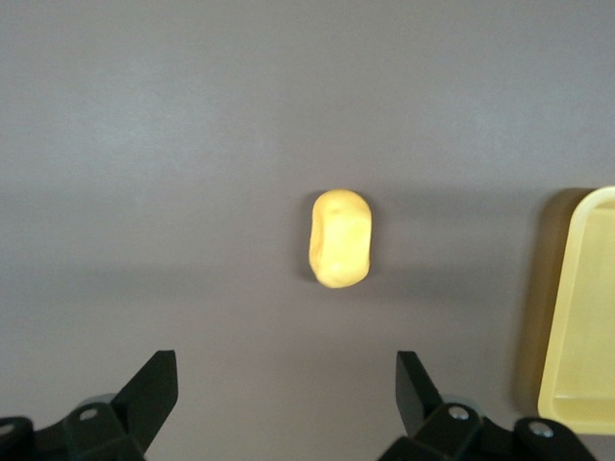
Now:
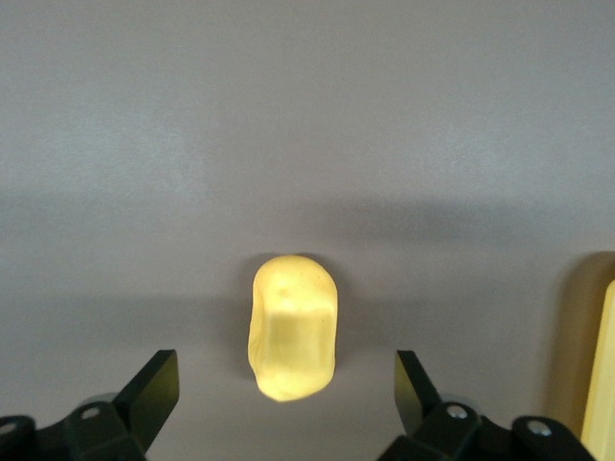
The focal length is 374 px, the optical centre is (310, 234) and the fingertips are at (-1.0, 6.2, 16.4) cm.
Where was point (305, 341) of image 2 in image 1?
[352, 243]
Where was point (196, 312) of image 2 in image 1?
[271, 233]
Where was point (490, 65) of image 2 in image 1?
[483, 49]
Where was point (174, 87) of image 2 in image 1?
[256, 73]
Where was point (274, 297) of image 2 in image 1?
[328, 214]
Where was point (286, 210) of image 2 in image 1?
[335, 159]
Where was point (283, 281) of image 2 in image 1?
[335, 204]
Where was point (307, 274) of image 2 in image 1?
[351, 199]
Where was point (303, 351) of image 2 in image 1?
[350, 250]
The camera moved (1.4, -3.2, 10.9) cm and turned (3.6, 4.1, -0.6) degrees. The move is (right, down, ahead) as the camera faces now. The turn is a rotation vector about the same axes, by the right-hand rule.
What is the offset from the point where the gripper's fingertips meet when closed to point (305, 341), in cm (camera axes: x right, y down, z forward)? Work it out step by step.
In image 1: (352, 243)
Lens distortion: small
Without the rotation = (352, 243) rotated by (-3.6, -4.1, 0.6) degrees = (325, 267)
Shift in y = 267 - 341 = -74 px
Pixels from centre = 267 - 234 = 33 px
Depth = (focal length * move down - pixels from centre * move ahead) / shift = (374 * (-3.2) - 33 * 10.9) / (-74) = (-1196.8 - 359.7) / (-74) = -1556.5 / (-74) = 21.0 cm
Right of the camera = (x - centre x) * depth / focal length = (305 - 310) * 21.0 / 374 = -0.3 cm
Down from the camera = (y - centre y) * depth / focal length = (341 - 234) * 21.0 / 374 = 6.0 cm
From the fingertips = (right, down, depth) - fingertips = (-0.3, 6.0, 21.0) - (-1.0, 6.2, 16.4) = (0.7, -0.2, 4.6) cm
Is that point where the fingertips would close? no
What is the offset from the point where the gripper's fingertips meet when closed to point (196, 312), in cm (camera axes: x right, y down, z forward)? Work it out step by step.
In image 1: (271, 233)
Lens distortion: small
Without the rotation = (271, 233) rotated by (-3.6, -4.1, 0.6) degrees = (243, 256)
Shift in y = 256 - 312 = -56 px
Pixels from centre = 256 - 234 = 22 px
Depth = (focal length * move down - pixels from centre * move ahead) / shift = (374 * (-3.2) - 22 * 10.9) / (-56) = (-1196.8 - 239.8) / (-56) = -1436.6 / (-56) = 25.7 cm
Right of the camera = (x - centre x) * depth / focal length = (196 - 310) * 25.7 / 374 = -7.8 cm
Down from the camera = (y - centre y) * depth / focal length = (312 - 234) * 25.7 / 374 = 5.4 cm
From the fingertips = (right, down, depth) - fingertips = (-7.8, 5.4, 25.7) - (-1.0, 6.2, 16.4) = (-6.8, -0.8, 9.3) cm
Is that point where the fingertips would close? no
